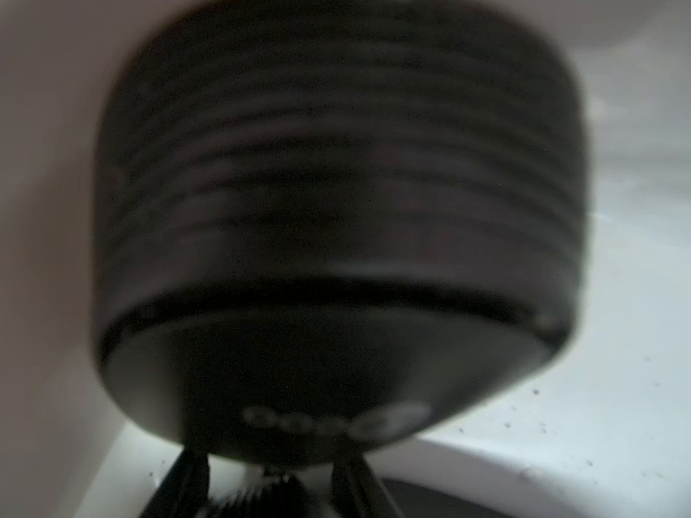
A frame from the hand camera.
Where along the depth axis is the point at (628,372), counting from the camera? It's about 4.1 inches away.
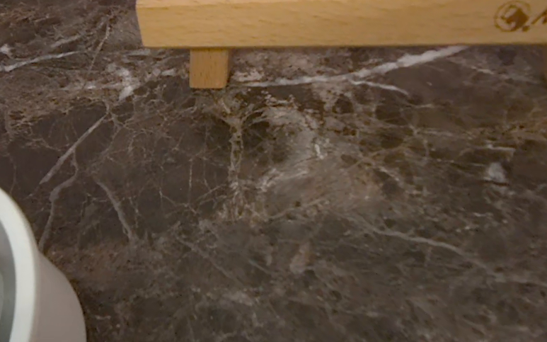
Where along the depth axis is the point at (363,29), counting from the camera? It's about 7.0 inches away.
